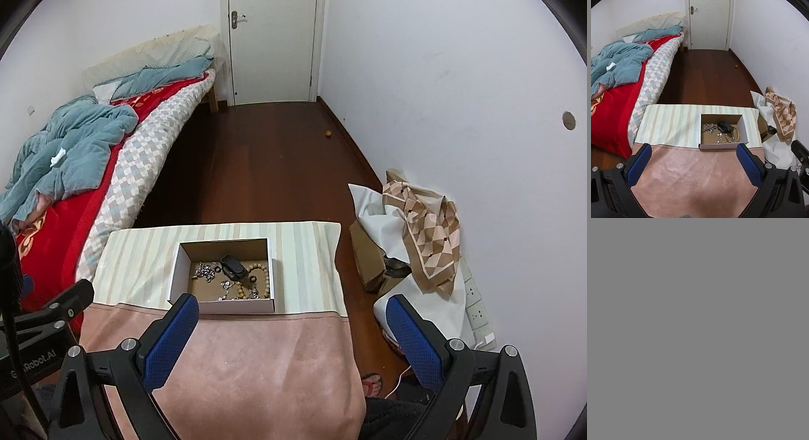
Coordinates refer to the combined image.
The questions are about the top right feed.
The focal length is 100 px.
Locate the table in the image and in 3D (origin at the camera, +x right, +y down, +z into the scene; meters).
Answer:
(692, 176), at (-0.023, 0.242, 0.314)

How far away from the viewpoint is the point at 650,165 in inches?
12.70

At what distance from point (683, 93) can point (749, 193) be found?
111.7 cm

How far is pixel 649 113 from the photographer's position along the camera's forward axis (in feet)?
1.535

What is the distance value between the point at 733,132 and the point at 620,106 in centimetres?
57.4

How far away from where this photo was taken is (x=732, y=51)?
76.25 inches

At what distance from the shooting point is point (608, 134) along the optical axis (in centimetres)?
34.5

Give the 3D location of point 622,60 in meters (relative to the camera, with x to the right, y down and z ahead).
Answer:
(-0.595, -0.393, 0.568)

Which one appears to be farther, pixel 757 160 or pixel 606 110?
pixel 606 110

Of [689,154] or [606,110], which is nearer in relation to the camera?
[689,154]

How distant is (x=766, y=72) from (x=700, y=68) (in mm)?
957

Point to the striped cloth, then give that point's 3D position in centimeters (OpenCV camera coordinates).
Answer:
[667, 124], at (-14.4, 6.7, 44.0)

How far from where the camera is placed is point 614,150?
427 millimetres

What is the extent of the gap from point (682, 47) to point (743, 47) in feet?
4.059

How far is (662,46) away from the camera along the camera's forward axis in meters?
0.987

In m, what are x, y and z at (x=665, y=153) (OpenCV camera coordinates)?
(-0.134, 0.174, 0.357)

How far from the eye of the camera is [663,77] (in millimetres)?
667

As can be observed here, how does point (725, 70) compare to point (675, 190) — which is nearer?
point (675, 190)

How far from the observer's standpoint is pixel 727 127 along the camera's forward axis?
38.1 cm
